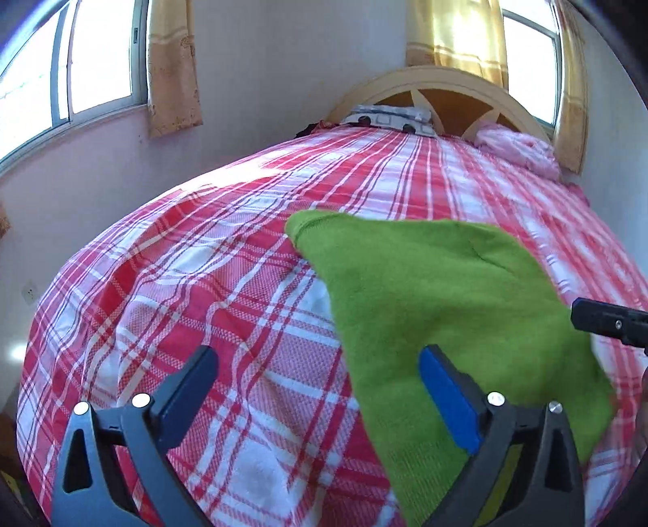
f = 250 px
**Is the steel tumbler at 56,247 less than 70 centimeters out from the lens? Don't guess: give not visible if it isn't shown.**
not visible

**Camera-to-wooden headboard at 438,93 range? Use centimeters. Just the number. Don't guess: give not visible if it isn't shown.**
118.3

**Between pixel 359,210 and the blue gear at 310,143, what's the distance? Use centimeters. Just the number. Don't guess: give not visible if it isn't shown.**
not visible

